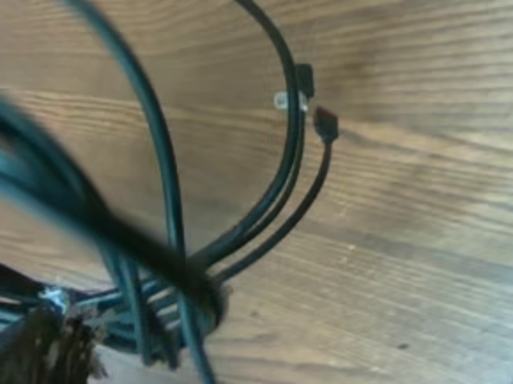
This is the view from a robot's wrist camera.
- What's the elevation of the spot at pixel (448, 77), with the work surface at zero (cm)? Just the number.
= 0.0
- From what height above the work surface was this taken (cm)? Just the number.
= 32.7
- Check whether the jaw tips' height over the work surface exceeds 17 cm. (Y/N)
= Y
